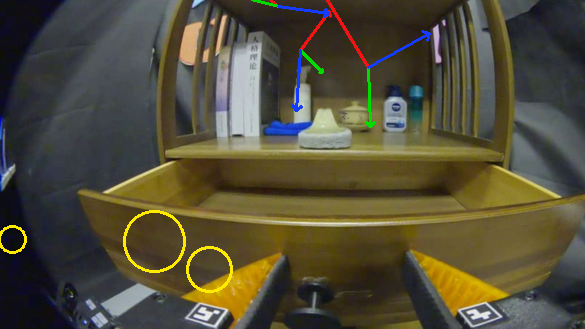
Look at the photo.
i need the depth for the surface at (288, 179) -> 45.8 centimeters.
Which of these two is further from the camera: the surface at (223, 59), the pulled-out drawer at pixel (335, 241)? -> The surface at (223, 59).
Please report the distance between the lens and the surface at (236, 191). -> 46.4 centimeters.
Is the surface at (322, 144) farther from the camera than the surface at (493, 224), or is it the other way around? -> The surface at (322, 144).
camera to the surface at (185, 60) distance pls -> 104.4 centimeters.
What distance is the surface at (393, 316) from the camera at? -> 14.1 centimeters.
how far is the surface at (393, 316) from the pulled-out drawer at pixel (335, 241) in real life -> 10.8 centimeters.
